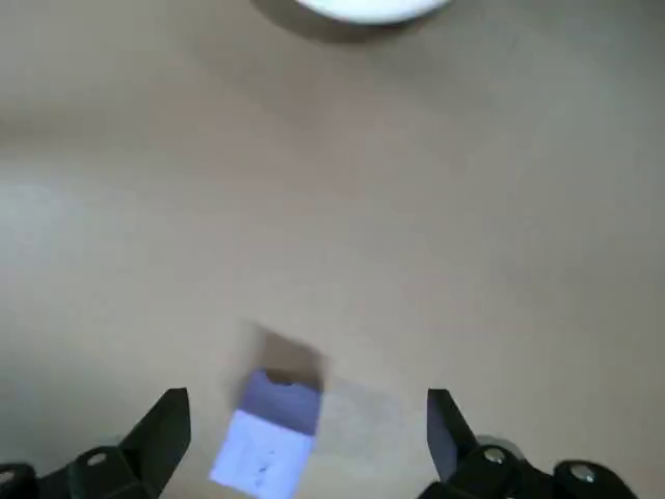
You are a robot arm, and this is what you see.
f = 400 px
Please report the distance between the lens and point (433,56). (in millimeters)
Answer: Approx. 275 millimetres
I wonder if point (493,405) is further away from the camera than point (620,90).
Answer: Yes
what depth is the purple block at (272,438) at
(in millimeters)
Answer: Approx. 286 millimetres
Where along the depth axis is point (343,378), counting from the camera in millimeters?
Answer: Approx. 321 millimetres
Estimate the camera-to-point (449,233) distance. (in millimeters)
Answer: Approx. 296 millimetres
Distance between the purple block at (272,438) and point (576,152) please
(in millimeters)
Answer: Approx. 295 millimetres
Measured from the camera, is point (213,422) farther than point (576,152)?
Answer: Yes
